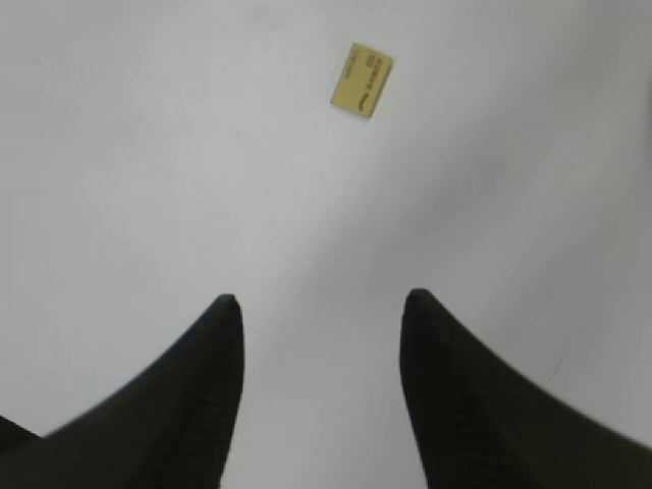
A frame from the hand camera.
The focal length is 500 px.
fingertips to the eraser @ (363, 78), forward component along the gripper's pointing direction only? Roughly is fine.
15 cm
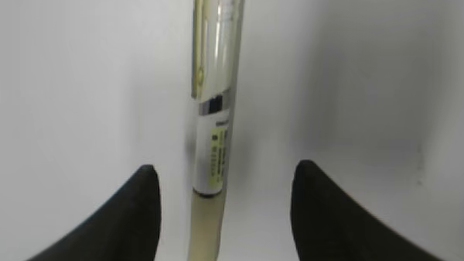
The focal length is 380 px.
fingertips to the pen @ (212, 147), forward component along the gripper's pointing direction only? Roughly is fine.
2 cm
